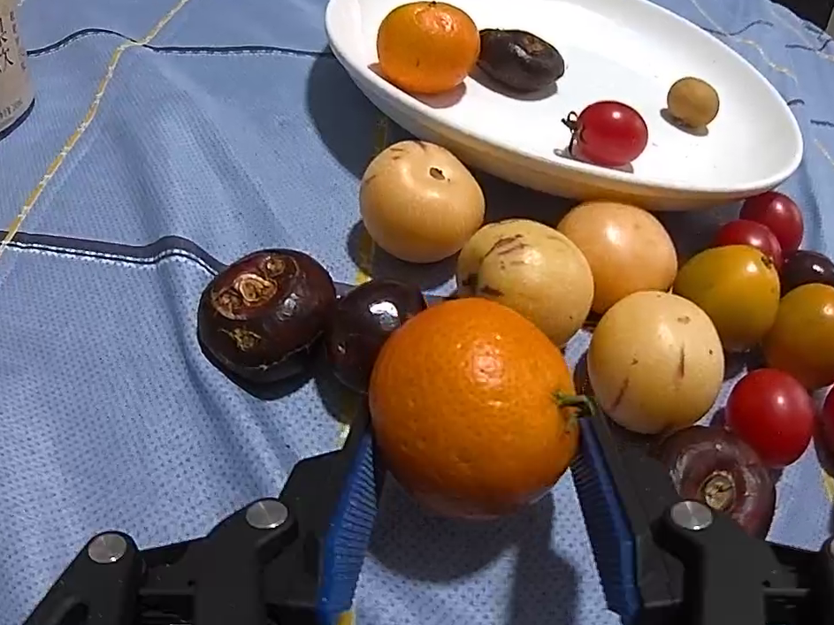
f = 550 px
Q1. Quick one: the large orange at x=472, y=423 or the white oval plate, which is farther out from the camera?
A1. the white oval plate

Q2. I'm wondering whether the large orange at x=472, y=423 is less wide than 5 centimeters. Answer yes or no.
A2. yes

